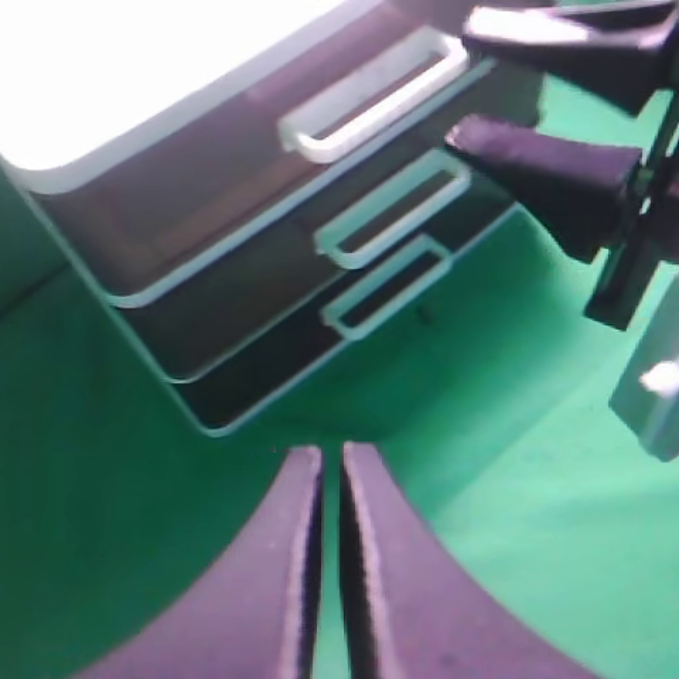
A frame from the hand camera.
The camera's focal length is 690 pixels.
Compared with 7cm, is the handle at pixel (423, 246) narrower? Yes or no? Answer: yes
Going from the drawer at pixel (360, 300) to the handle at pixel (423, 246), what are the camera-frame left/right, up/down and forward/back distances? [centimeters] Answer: 4.9 to the right, 4.1 up, 1.3 forward
